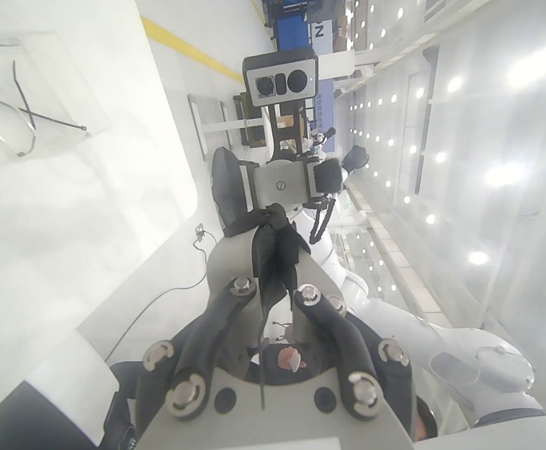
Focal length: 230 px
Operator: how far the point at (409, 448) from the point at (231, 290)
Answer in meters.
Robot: 0.067 m.
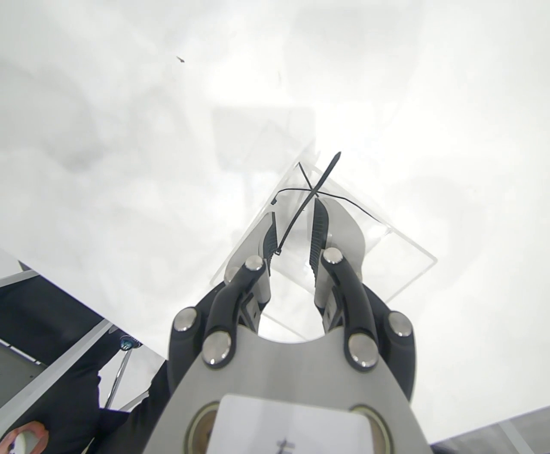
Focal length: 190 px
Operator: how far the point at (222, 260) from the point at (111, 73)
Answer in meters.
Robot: 0.144 m.
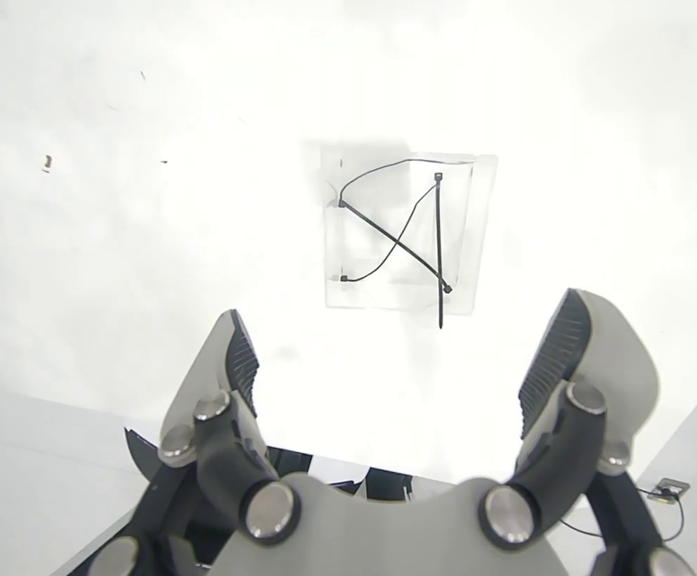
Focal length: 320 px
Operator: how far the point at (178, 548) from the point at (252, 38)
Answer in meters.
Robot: 0.229 m.
